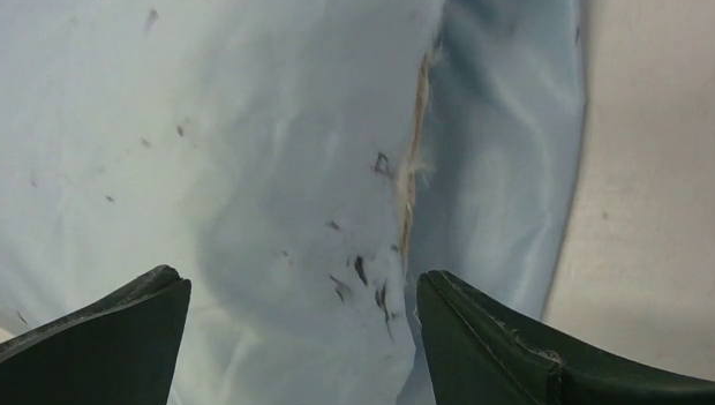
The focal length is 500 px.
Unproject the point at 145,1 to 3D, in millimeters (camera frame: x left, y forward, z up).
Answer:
(94, 216, 89)

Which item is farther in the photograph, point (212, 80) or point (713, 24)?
point (713, 24)

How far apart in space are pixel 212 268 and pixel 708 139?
0.782 ft

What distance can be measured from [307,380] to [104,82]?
16.7cm

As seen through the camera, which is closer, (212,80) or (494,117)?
(212,80)

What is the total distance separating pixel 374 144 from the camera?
0.231 meters

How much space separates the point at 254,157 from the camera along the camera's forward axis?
0.213 m

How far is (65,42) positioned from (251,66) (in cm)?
10.4

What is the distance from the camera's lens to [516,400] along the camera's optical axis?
3.28 inches

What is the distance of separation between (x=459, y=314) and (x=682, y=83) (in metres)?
0.215

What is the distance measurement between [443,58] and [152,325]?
0.227 m

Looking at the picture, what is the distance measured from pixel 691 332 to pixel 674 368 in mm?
19

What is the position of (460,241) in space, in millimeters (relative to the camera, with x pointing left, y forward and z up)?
(-60, 302, -23)

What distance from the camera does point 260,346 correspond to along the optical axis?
22.4cm

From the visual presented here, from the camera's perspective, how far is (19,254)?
26.1cm

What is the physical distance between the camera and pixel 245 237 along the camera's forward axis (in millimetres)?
218

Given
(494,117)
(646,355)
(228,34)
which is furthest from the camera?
(494,117)

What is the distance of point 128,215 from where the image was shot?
223mm

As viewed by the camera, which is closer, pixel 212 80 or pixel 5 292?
pixel 212 80

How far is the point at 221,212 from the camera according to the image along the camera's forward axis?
21.5 cm

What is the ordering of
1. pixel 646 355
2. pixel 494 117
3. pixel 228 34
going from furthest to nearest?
pixel 494 117
pixel 646 355
pixel 228 34

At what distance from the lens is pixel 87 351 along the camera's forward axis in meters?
0.082

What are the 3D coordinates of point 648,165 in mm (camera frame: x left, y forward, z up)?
(-143, 261, 18)
